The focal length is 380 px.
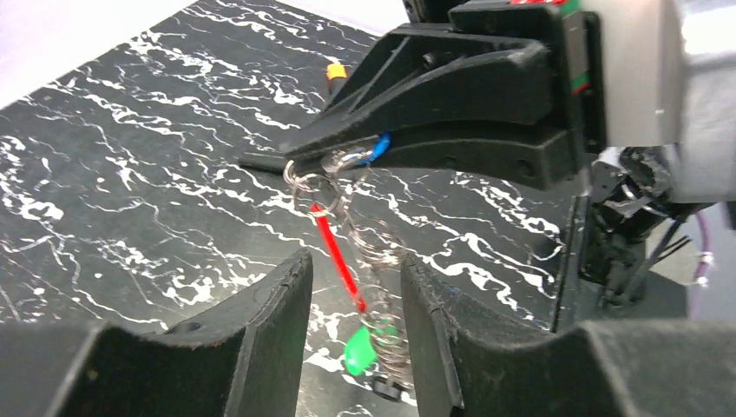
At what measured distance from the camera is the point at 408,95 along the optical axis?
13.8 cm

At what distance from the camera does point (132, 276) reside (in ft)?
1.18

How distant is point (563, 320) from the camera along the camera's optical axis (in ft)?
1.24

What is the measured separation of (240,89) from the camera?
1.773 feet

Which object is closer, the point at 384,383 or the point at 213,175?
the point at 384,383

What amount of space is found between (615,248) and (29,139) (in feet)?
2.31

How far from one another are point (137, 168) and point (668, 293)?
24.31 inches

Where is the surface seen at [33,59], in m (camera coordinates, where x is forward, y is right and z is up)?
(0.502, -0.444, 0.206)

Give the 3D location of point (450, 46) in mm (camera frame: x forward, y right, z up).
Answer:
(140, 34, 62)

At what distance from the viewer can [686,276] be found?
422 mm

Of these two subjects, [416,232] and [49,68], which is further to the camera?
[49,68]

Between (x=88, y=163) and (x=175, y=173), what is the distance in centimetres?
10.3

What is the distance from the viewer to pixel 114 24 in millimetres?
579

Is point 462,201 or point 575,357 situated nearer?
point 575,357

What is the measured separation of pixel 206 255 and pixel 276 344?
32.6 cm

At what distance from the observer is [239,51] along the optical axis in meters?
0.60

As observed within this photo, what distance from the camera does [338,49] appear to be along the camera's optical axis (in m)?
0.63

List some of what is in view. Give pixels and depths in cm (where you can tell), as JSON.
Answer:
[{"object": "black marbled table", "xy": [130, 174], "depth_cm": 43.2}, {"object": "green key", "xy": [358, 352]}, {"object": "red key", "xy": [337, 259]}]
